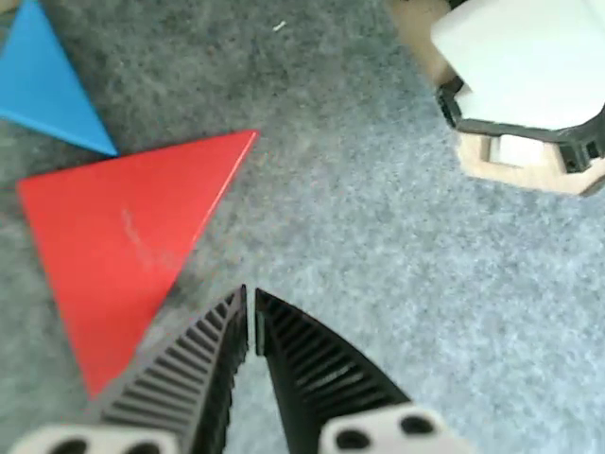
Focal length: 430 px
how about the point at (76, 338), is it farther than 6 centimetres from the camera Yes.
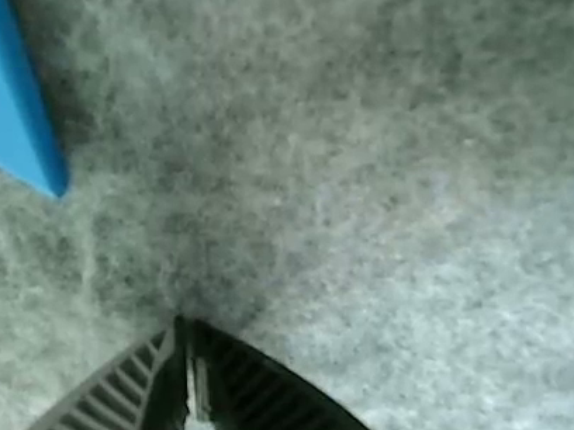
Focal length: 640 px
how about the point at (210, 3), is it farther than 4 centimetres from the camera Yes.
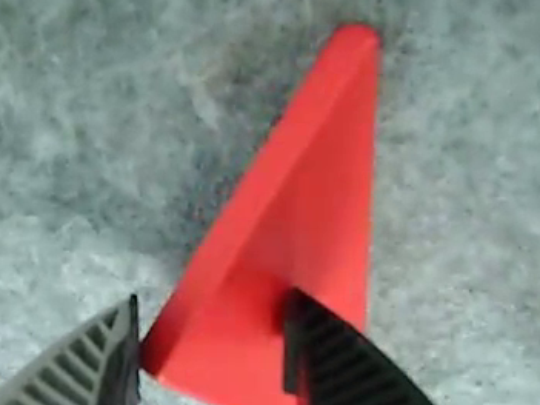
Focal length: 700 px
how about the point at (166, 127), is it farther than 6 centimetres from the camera Yes.
